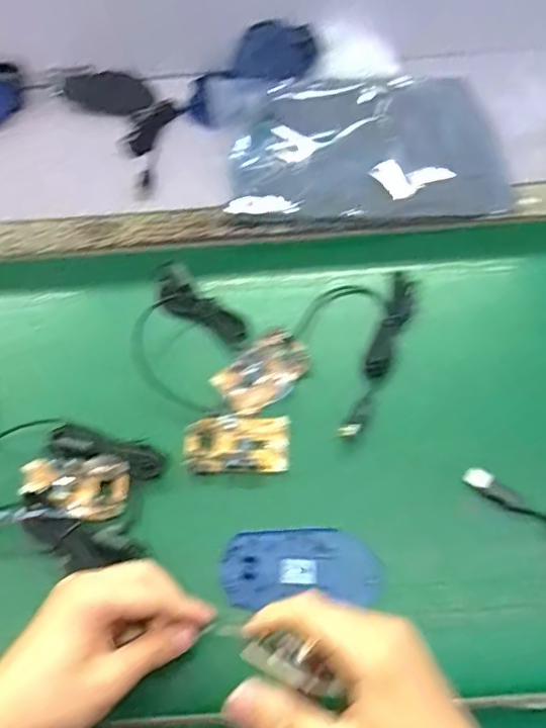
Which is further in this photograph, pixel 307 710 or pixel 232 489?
pixel 232 489

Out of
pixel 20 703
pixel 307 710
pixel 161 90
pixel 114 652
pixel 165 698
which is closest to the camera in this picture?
pixel 307 710

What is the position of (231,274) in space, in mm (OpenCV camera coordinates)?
(-41, -87, 548)

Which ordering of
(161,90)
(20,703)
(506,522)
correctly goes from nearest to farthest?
(20,703)
(506,522)
(161,90)

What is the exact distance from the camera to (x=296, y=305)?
52.7cm

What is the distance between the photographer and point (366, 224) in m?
0.583

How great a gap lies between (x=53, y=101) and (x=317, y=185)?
1.219ft

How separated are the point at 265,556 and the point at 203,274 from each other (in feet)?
0.892

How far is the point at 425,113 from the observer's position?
24.44 inches

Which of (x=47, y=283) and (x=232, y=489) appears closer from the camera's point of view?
(x=232, y=489)

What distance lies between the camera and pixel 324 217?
0.586 metres

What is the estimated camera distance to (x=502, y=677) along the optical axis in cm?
37.6

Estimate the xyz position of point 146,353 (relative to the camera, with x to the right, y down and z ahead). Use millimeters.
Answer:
(-115, -10, 515)

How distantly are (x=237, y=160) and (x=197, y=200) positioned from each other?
2.45 inches

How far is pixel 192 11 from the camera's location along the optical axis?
96.0 cm

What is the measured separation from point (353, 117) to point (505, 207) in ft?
0.612

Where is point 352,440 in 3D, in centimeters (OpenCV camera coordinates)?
(6.4, 6.2, 45.9)

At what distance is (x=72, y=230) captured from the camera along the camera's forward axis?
0.595 meters

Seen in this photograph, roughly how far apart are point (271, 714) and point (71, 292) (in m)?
0.426

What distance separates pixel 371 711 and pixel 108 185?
590 mm

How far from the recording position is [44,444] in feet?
1.507

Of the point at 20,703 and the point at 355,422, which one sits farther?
the point at 355,422

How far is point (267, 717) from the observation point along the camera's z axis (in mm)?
266
